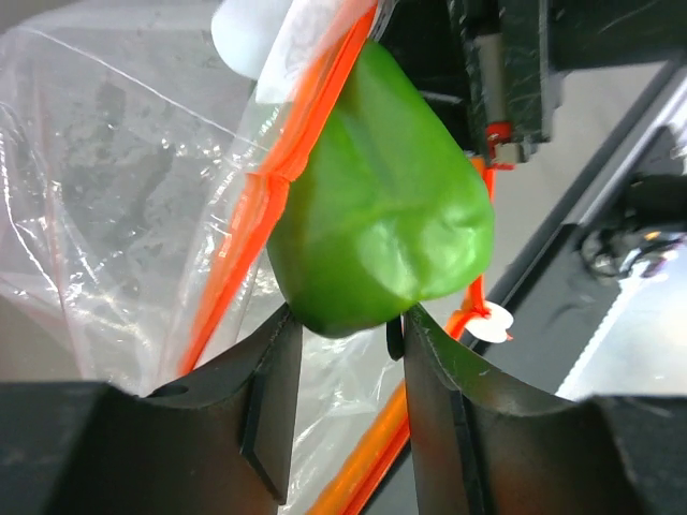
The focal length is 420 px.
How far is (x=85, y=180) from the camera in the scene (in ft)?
0.757

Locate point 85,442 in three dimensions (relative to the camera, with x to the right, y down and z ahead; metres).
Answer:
(-0.022, 0.015, 0.034)

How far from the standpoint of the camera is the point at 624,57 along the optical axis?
11.2 centimetres

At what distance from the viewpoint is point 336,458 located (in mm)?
338

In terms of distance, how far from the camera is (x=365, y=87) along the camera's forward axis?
4.69 inches

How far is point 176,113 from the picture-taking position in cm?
25.1

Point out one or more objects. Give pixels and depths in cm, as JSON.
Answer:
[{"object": "bag", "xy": [117, 193], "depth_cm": 23.7}]

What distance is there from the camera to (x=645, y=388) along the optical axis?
540 mm

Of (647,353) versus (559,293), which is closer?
(559,293)

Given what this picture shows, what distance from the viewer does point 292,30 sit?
0.107m

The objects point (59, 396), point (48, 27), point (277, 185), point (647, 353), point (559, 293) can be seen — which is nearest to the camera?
point (59, 396)

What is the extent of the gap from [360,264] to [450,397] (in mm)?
51

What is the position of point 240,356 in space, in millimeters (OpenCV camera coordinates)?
(-24, 22, 95)

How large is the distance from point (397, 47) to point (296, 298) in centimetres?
9.9

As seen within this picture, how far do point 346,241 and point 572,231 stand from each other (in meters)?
0.397

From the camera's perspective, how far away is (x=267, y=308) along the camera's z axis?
29.4 centimetres

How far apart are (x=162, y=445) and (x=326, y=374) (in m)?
0.285

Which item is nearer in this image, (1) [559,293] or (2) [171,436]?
(2) [171,436]
